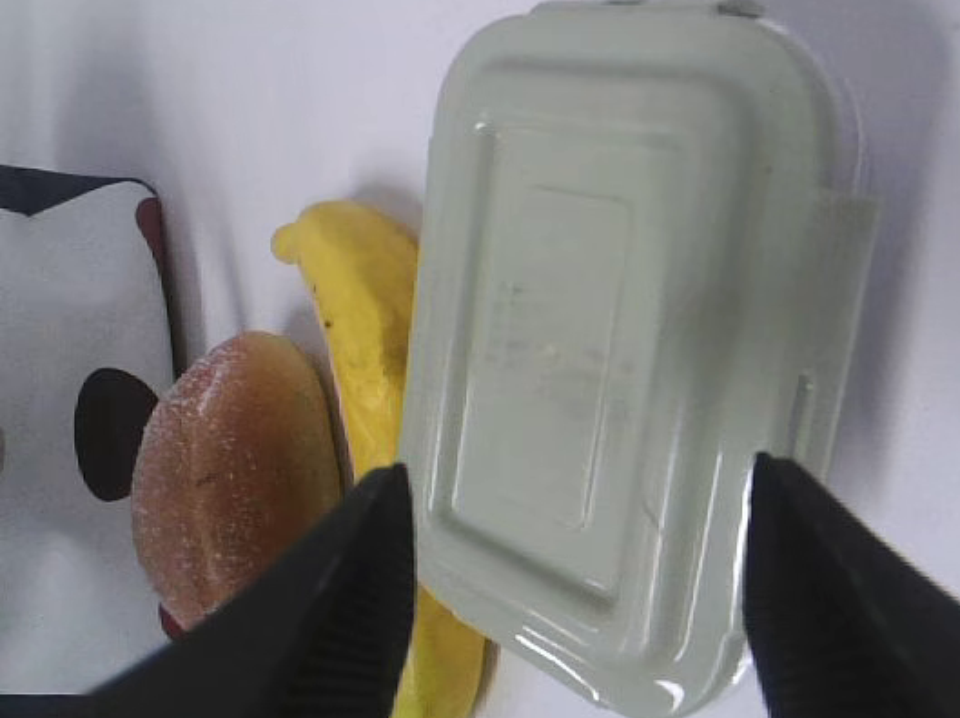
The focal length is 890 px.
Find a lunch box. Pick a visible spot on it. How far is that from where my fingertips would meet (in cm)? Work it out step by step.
Where the fingertips would meet: pixel (576, 521), depth ≈ 12.1 cm
Lunch box: pixel (617, 334), depth ≈ 17.6 cm
Forward = object depth - fingertip depth = 17.6 - 12.1 = 5.5 cm
Right of the fingertips ≈ 0.8 cm
Down from the fingertips ≈ -2.5 cm
Total distance = √(forward² + right² + down²) = √(5.5² + 0.8² + (-2.5)²) = 6.1 cm
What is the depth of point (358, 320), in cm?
26.7
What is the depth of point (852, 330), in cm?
16.6
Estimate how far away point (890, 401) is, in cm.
20.3
